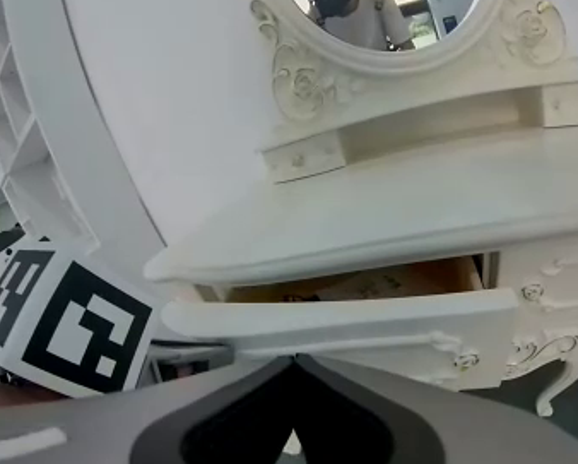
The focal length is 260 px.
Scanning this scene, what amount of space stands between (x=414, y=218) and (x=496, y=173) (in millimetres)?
141

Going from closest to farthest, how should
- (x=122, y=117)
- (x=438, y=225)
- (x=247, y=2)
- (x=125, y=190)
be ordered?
(x=438, y=225) < (x=247, y=2) < (x=122, y=117) < (x=125, y=190)

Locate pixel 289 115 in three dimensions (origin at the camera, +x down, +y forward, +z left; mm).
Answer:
(-274, 575, 0)

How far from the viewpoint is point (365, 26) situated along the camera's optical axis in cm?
44.0

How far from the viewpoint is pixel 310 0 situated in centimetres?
43.7

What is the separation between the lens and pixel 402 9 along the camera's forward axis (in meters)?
0.403

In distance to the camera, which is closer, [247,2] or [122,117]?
[247,2]

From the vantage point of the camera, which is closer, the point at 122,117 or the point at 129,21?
the point at 129,21

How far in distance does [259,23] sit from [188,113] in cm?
33.6

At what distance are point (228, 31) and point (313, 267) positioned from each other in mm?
633

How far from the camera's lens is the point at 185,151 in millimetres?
778

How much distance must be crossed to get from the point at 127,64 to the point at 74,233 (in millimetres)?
860

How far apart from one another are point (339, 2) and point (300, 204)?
45.0 centimetres

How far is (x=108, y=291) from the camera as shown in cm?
11.2

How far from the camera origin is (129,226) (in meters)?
0.913

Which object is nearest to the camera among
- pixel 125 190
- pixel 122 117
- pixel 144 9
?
pixel 144 9

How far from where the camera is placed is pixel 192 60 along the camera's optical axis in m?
0.616

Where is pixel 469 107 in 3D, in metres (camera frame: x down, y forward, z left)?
(-0.257, 0.428, -0.367)

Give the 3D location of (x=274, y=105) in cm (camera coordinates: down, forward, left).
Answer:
(-31.2, 59.8, 3.8)

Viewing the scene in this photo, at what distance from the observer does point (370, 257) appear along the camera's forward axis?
0.760 ft

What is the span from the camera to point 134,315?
0.120 metres

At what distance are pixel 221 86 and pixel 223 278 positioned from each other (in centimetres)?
56.0

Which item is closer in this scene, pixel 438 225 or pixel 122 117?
pixel 438 225
